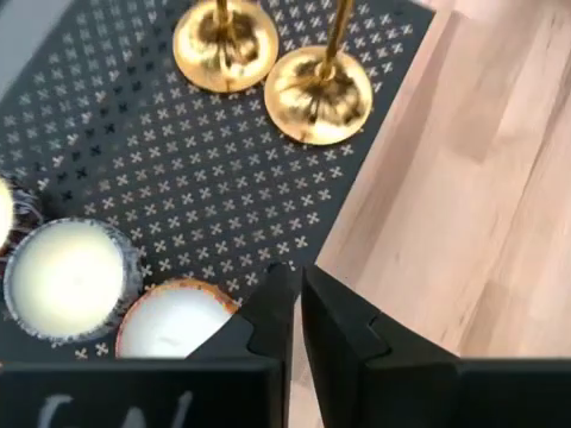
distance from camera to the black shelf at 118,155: 22.9 centimeters
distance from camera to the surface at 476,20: 43.5 centimeters
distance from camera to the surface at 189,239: 22.2 centimeters
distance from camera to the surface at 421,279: 36.9 centimeters
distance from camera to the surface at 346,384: 6.7 centimeters
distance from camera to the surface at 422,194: 38.7 centimeters
